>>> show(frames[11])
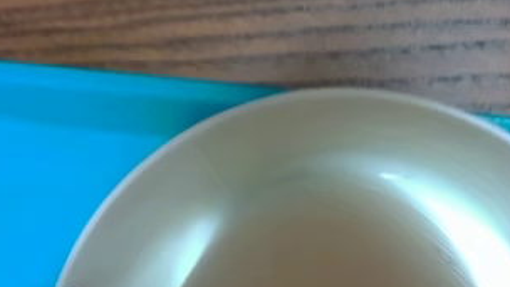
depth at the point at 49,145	163 mm
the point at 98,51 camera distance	163 mm
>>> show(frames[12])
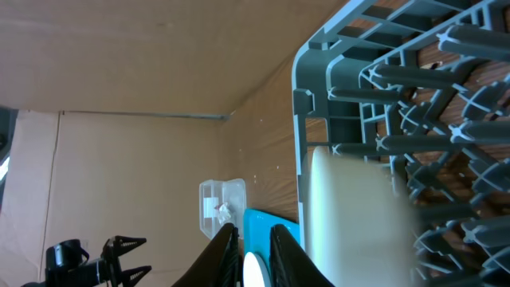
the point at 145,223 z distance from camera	1075 mm
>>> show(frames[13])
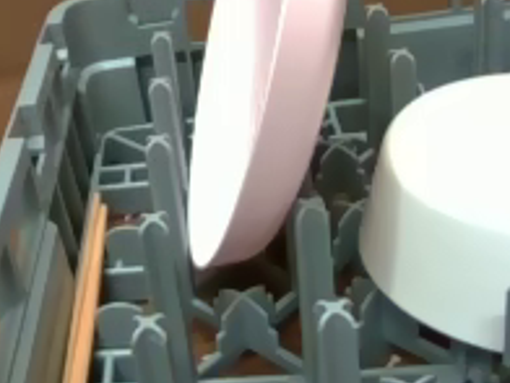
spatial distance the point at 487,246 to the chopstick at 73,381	153 mm
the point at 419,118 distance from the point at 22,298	160 mm
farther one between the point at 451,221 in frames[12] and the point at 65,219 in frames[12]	The point at 65,219 in frames[12]
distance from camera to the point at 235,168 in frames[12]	935 mm
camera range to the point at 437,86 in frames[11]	146 mm
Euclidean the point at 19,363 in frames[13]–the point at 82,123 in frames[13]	201 mm
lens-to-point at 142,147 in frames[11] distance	157 mm
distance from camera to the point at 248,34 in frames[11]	155 mm
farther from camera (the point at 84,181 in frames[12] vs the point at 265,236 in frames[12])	The point at 84,181 in frames[12]
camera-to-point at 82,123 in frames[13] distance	457 mm
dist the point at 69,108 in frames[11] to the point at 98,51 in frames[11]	19 mm
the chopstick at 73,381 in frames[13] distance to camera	319 mm
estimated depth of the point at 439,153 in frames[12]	233 mm
